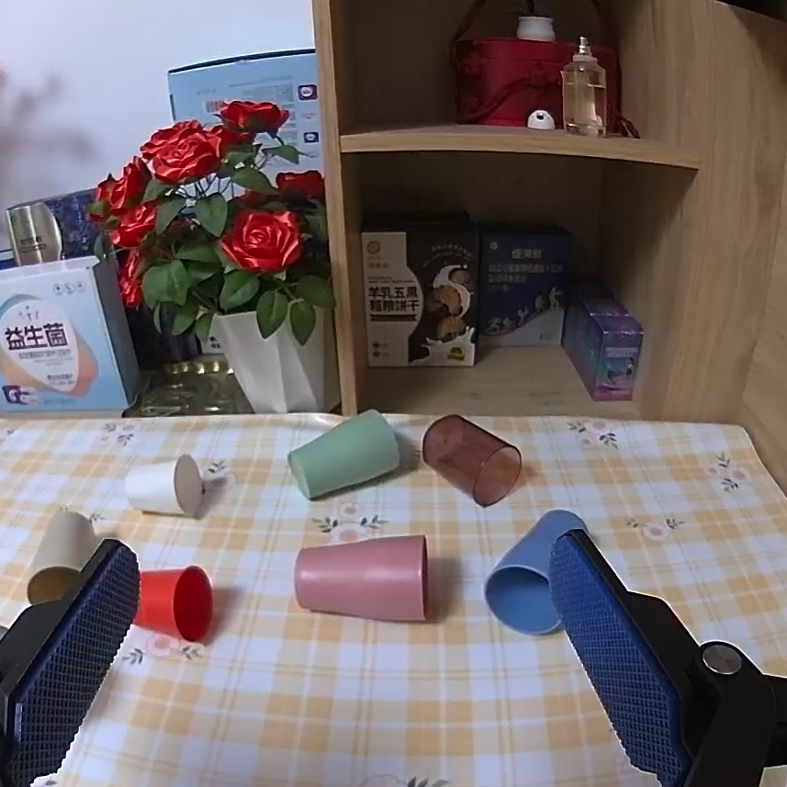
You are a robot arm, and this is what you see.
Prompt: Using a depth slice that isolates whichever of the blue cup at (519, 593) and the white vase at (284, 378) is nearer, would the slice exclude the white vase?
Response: yes

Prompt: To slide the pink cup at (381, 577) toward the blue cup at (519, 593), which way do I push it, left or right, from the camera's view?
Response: right

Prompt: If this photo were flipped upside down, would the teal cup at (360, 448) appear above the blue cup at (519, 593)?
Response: no

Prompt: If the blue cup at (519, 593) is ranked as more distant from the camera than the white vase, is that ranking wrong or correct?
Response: wrong

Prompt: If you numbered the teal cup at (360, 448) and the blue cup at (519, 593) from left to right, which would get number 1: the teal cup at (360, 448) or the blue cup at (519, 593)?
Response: the teal cup

